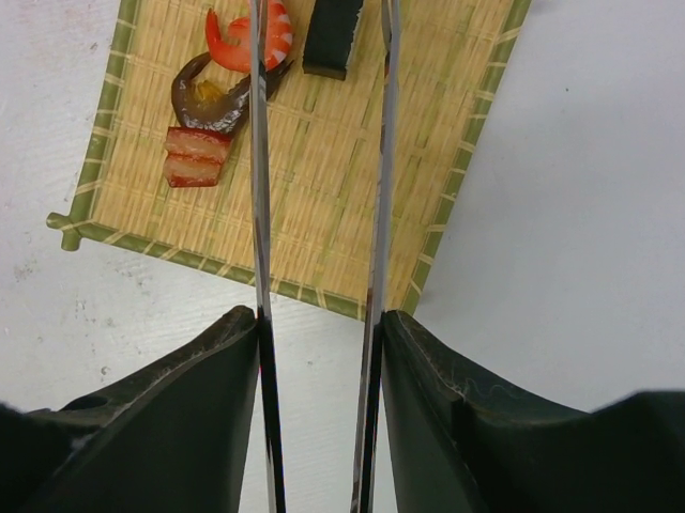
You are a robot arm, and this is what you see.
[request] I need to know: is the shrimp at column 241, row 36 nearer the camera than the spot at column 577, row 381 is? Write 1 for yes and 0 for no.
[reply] 1
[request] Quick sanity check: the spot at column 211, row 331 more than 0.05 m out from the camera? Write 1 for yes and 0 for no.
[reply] 1
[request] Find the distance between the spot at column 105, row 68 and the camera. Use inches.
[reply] 10.4 in
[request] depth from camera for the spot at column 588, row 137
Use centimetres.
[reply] 28.5 cm
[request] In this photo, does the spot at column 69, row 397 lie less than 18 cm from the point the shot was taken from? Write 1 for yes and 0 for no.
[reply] 0
